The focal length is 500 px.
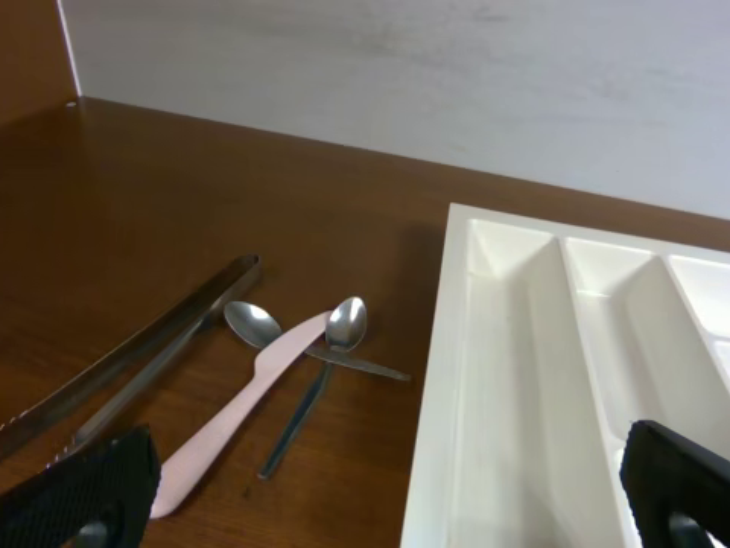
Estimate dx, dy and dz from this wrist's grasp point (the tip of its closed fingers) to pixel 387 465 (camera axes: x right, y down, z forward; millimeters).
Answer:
(8, 70, 174)

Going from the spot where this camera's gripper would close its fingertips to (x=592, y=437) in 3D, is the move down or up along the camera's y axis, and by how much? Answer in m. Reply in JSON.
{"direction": "down", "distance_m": 0.050}

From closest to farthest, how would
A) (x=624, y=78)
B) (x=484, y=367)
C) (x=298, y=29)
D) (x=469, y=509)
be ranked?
1. (x=469, y=509)
2. (x=484, y=367)
3. (x=624, y=78)
4. (x=298, y=29)

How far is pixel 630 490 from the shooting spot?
9.1 cm

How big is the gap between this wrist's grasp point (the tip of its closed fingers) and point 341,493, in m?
0.178

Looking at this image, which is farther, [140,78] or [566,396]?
[140,78]

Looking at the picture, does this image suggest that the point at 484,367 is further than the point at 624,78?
No

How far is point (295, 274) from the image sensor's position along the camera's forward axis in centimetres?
40.1

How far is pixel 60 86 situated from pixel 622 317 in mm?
706

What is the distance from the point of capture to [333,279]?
400mm

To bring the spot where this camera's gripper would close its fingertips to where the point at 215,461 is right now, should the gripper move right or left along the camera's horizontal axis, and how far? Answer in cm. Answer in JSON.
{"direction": "left", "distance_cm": 8.3}

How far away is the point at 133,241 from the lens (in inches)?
16.54

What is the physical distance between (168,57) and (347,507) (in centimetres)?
58.1

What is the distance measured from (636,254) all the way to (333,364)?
25.8cm

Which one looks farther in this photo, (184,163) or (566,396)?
(184,163)

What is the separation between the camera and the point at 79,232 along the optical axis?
42.4 cm

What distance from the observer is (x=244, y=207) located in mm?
480

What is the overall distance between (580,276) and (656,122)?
24.4 cm

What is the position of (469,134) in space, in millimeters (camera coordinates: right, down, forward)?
(124, -165, 578)

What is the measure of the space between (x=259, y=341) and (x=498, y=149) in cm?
38.8

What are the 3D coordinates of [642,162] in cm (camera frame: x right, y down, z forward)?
(31.8, -12.8, 54.4)

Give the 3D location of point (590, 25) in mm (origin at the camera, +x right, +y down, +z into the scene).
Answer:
(230, -253, 486)

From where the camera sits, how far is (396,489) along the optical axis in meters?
0.258

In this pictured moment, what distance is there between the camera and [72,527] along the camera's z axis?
0.243ft

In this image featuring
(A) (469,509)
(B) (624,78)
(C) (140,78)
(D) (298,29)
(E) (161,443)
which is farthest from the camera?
(C) (140,78)

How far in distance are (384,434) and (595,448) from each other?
114 mm

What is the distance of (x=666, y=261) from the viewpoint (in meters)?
0.375
